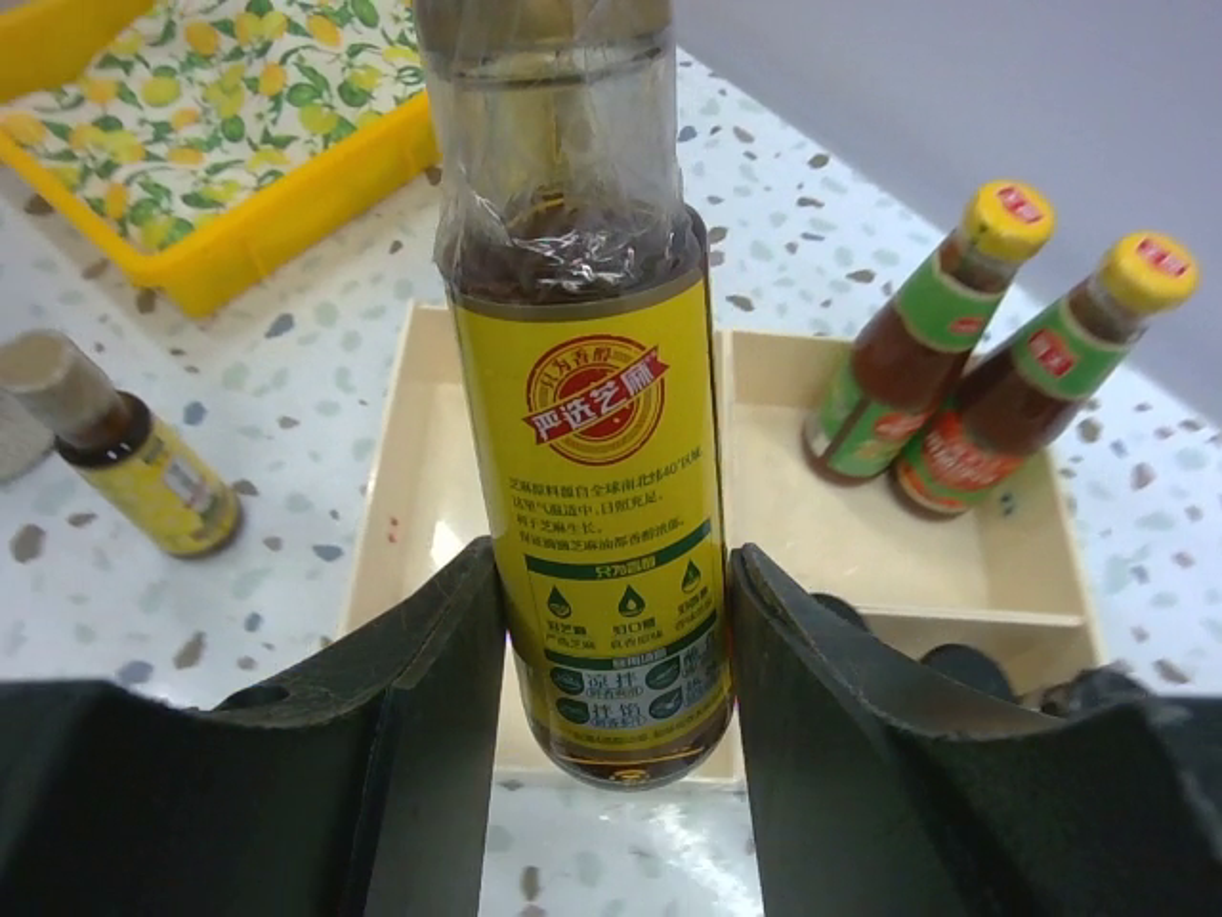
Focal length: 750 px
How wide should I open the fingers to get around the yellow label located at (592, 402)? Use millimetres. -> 35 mm.
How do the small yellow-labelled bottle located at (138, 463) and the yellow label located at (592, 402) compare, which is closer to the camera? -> The yellow label.
